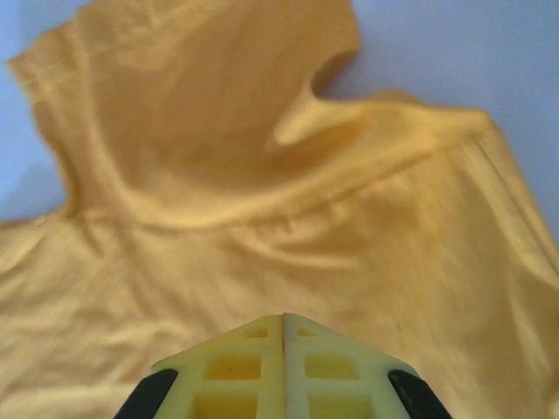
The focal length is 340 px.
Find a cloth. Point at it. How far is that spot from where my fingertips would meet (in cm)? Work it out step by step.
Where the fingertips would meet: pixel (282, 332), depth ≈ 9.4 cm
Cloth: pixel (236, 196), depth ≈ 16.7 cm
Ahead = object depth - fingertip depth = 16.7 - 9.4 = 7.3 cm
Right of the fingertips ≈ -2.2 cm
Down from the fingertips ≈ -4.0 cm
Distance = √(ahead² + right² + down²) = √(7.3² + (-2.2)² + (-4.0)²) = 8.6 cm
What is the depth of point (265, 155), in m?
0.160
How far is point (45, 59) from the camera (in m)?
0.174
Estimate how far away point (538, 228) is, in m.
0.141
